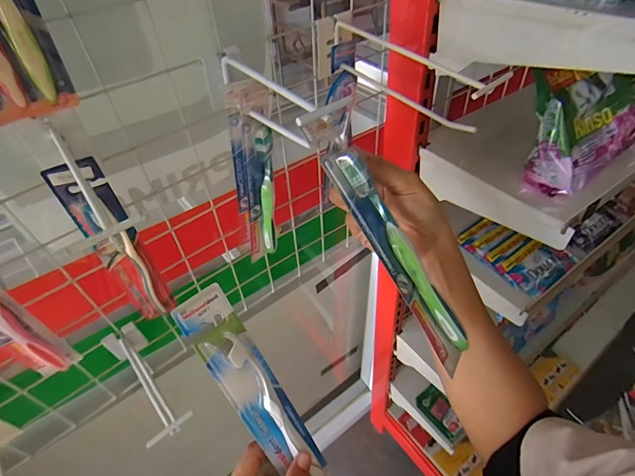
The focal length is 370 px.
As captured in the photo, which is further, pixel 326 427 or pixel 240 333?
pixel 326 427

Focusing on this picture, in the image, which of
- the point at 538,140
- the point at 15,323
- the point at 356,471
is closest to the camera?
the point at 15,323

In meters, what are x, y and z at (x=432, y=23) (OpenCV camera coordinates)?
(0.131, -0.242, 0.420)

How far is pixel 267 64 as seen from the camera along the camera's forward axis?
421 mm

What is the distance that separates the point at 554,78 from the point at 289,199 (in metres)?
0.362

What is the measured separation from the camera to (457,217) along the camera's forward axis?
23.85 inches

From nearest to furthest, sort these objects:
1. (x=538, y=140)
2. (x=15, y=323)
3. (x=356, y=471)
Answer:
(x=15, y=323) → (x=538, y=140) → (x=356, y=471)

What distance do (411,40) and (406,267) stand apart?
0.989 feet

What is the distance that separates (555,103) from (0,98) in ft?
1.609

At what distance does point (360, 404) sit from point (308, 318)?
37.9cm

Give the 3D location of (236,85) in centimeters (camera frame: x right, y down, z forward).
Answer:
(-7.9, -14.9, 36.6)

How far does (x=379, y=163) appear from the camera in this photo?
0.985 feet

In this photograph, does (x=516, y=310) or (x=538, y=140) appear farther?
(x=516, y=310)

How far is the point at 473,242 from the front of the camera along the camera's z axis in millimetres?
596

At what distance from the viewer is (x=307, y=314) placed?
145.7 centimetres

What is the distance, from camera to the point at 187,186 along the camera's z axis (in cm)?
44.9

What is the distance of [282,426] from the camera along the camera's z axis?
32.6cm

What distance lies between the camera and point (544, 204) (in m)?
0.448

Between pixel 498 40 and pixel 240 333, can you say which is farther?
pixel 498 40

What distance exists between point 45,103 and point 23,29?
5.2 centimetres

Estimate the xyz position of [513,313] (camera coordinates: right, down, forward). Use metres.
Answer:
(0.279, 0.108, 0.523)

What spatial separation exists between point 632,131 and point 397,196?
1.145 feet

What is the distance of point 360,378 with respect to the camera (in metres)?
1.463
